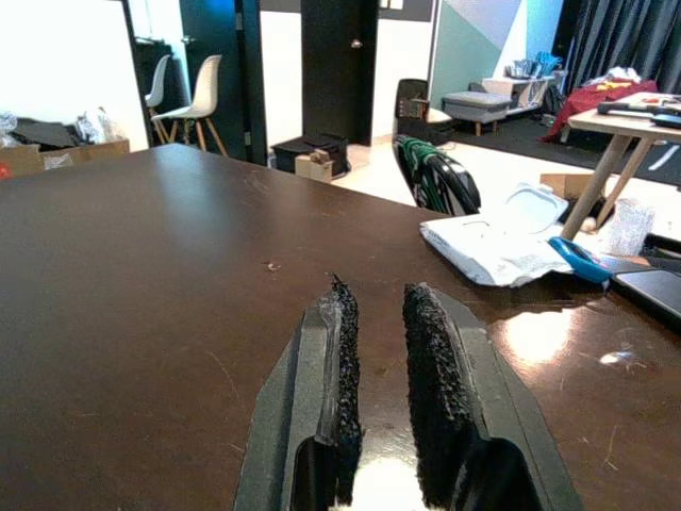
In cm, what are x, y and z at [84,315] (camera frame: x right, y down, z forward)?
(-22.6, 5.9, 37.9)

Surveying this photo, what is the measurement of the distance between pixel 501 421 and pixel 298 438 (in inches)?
1.27

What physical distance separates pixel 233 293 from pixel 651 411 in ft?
1.119

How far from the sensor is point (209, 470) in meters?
0.241

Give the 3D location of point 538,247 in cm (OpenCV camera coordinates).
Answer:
(19.6, -0.2, 42.5)

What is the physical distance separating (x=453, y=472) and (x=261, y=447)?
0.108 ft

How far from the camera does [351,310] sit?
0.308 ft

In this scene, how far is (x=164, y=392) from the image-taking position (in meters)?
0.296

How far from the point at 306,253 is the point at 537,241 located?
24.3cm

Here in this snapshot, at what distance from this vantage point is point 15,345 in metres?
0.339

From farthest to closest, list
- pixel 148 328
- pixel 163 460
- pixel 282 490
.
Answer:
pixel 148 328 → pixel 163 460 → pixel 282 490

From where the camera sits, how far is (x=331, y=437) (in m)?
0.067

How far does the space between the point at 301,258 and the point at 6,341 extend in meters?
0.267

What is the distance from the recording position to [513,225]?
0.463 metres

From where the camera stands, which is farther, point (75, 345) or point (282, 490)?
point (75, 345)

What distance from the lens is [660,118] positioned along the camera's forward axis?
1199mm

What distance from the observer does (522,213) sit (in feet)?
1.499

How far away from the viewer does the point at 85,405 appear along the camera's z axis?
283 millimetres

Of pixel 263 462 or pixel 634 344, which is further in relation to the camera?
pixel 634 344

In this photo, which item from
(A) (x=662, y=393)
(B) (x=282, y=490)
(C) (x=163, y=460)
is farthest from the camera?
(A) (x=662, y=393)

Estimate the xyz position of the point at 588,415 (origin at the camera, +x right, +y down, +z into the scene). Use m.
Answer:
(0.162, 0.108, 0.279)

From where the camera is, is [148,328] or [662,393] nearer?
[662,393]

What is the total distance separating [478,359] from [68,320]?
15.42 inches
